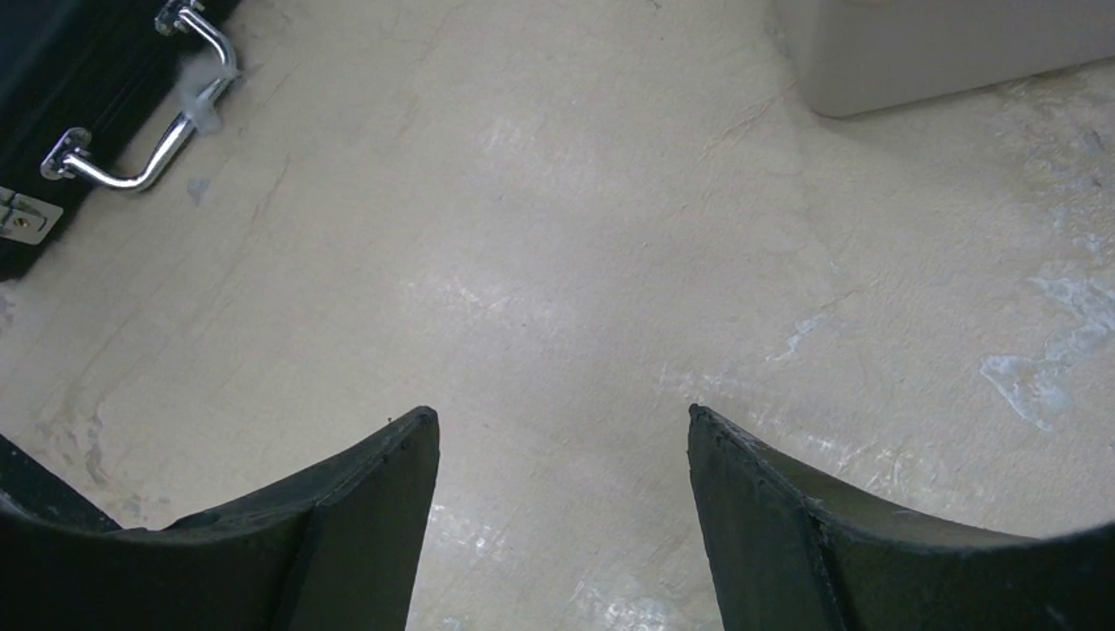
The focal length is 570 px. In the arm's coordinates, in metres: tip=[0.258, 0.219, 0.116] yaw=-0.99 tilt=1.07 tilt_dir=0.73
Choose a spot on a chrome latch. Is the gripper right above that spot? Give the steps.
Chrome latch: at (29, 216)
Going straight down, the gripper lands at: (626, 438)
Gap right in the image ≈ -0.334 m
Gap up in the image ≈ 0.129 m
Image right, in the arm's axes = (cos(yaw), sin(yaw)) = (cos(-0.99), sin(-0.99)) = (0.549, -0.836)
Image up, in the arm's axes = (-sin(yaw), cos(yaw)) = (0.836, 0.549)
Move = gap right · image right + gap up · image up = -0.334 · (0.549, -0.836) + 0.129 · (0.836, 0.549) = (-0.076, 0.350) m
New position = tip + move = (0.258, 0.219) + (-0.076, 0.350) = (0.182, 0.569) m
Length of the move = √((-0.076)² + 0.350²) = 0.358 m
Lined up (within 0.02 m)? 0.358 ≥ 0.02, so no
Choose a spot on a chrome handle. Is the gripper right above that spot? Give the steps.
Chrome handle: at (67, 163)
Going straight down, the gripper lands at: (626, 438)
Gap right in the image ≈ -0.303 m
Gap up in the image ≈ 0.154 m
Image right, in the arm's axes = (cos(yaw), sin(yaw)) = (cos(-0.99), sin(-0.99)) = (0.549, -0.836)
Image up, in the arm's axes = (-sin(yaw), cos(yaw)) = (0.836, 0.549)
Move = gap right · image right + gap up · image up = -0.303 · (0.549, -0.836) + 0.154 · (0.836, 0.549) = (-0.038, 0.338) m
New position = tip + move = (0.258, 0.219) + (-0.038, 0.338) = (0.220, 0.557) m
Length of the move = √((-0.038)² + 0.338²) = 0.340 m
Lined up (within 0.02 m)? 0.340 ≥ 0.02, so no
